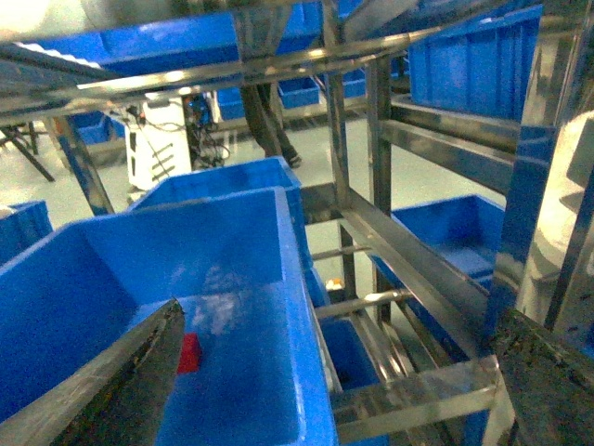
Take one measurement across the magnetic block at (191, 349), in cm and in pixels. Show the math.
True size ≈ 5.1 cm
Edges: (187, 372), (195, 332)
Size in the image = √((195 - 187)² + (372 - 332)²) = 41 px
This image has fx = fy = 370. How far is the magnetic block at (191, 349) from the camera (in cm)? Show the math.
Depth = focal length · true size / size in the image = 370 · 5.1 / 41 = 46.0 cm
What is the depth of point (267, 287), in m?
0.642
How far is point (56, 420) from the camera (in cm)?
6.1
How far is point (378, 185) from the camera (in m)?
1.033
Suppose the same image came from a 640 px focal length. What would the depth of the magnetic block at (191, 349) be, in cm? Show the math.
Depth = focal length · true size / size in the image = 640 · 5.1 / 41 = 79.6 cm
